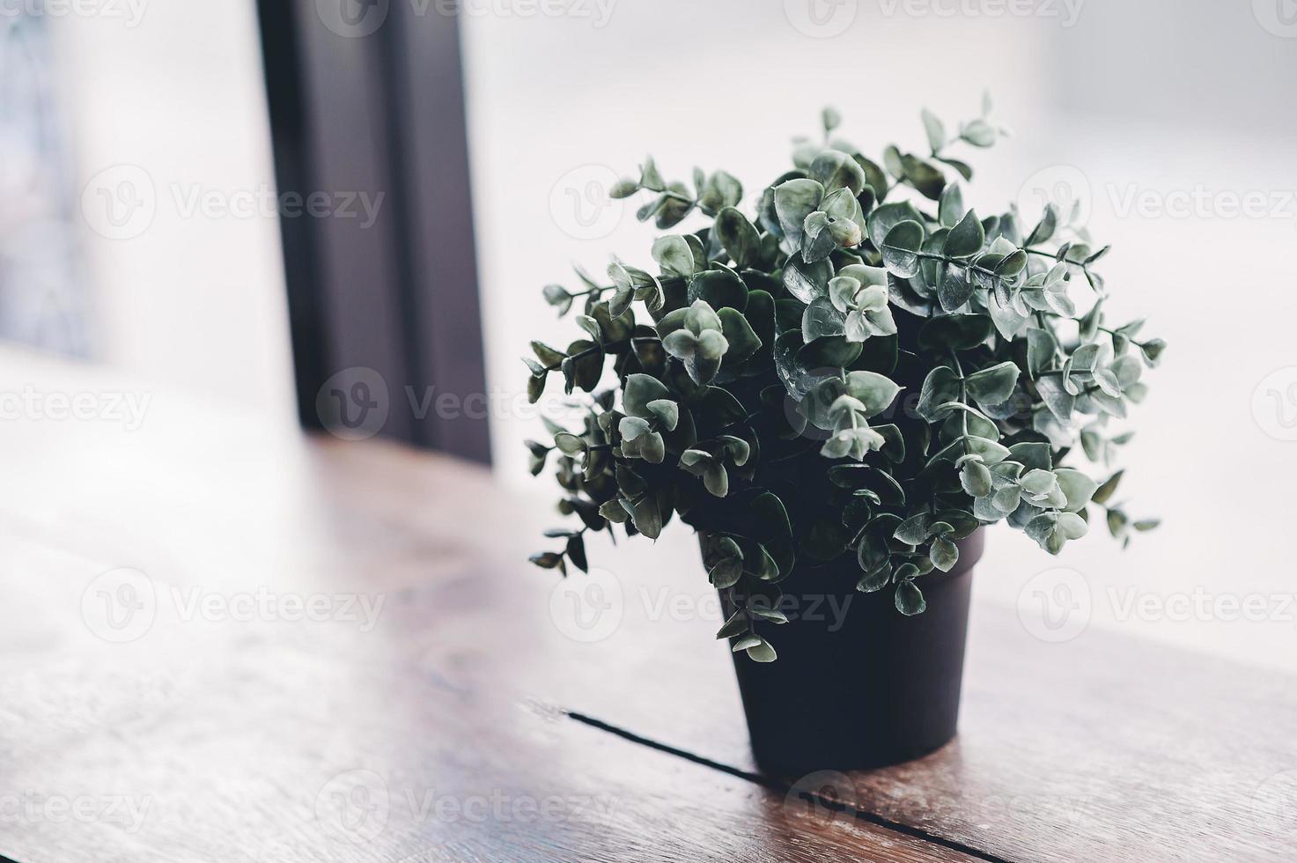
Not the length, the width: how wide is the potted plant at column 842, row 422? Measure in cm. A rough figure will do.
25 centimetres
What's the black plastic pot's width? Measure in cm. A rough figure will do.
12 centimetres
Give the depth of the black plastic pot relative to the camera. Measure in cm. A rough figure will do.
67 centimetres
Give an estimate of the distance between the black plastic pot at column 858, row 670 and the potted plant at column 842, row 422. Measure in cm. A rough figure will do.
12 centimetres
